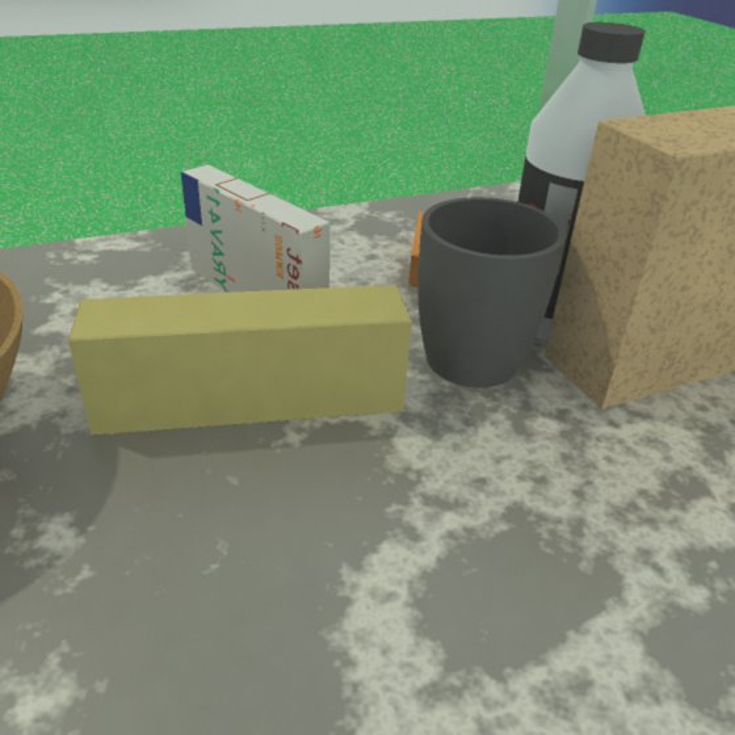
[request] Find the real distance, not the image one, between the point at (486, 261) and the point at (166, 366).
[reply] 15.4 centimetres
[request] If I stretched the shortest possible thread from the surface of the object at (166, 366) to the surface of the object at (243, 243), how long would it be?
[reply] 3.6 centimetres
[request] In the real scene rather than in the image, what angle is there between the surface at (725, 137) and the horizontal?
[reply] 0°
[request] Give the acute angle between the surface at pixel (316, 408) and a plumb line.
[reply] 0°
